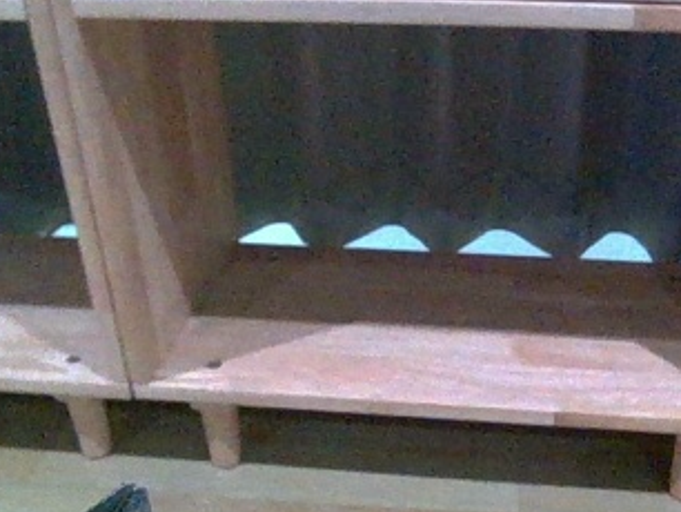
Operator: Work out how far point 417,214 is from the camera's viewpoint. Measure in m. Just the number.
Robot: 1.035
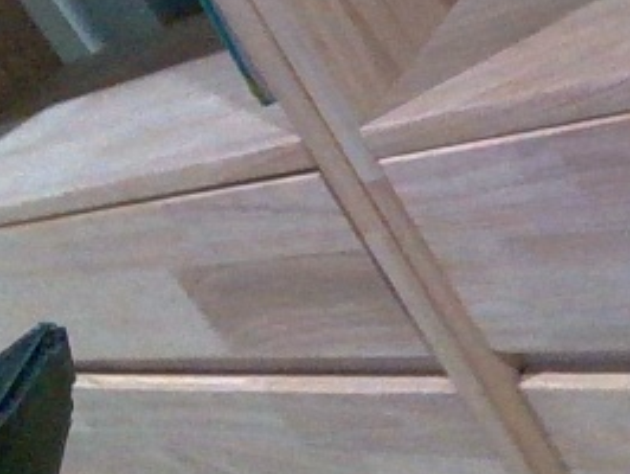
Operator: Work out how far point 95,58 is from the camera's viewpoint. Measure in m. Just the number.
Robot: 0.942
